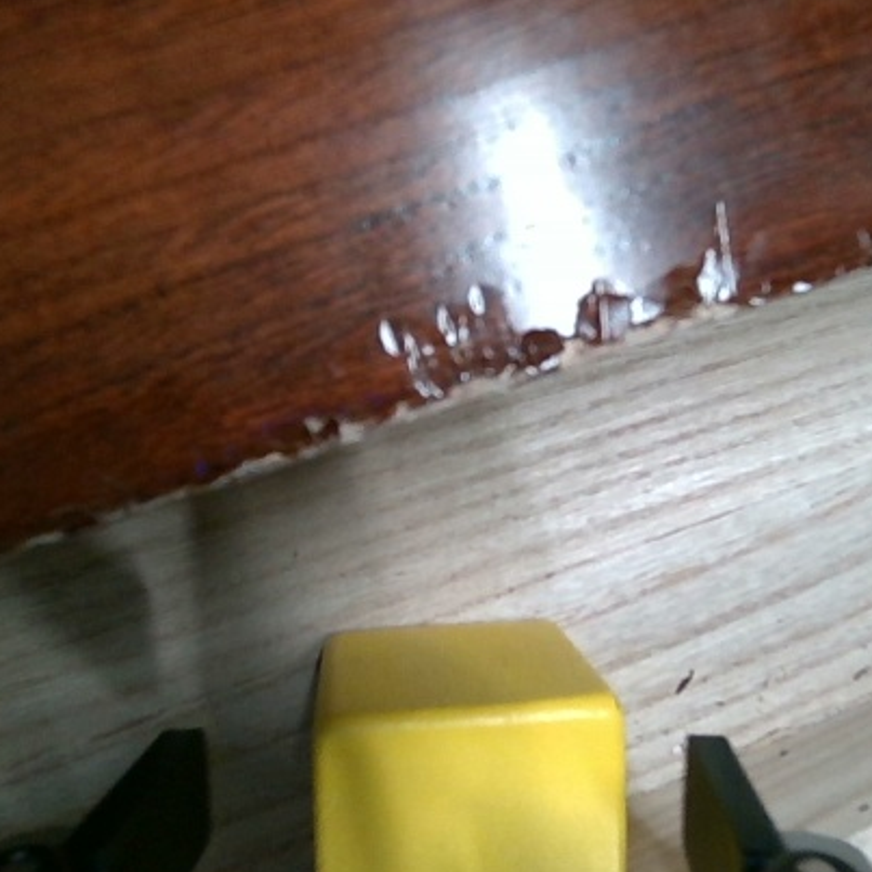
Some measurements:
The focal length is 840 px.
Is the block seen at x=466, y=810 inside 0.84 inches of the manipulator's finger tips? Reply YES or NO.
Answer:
NO
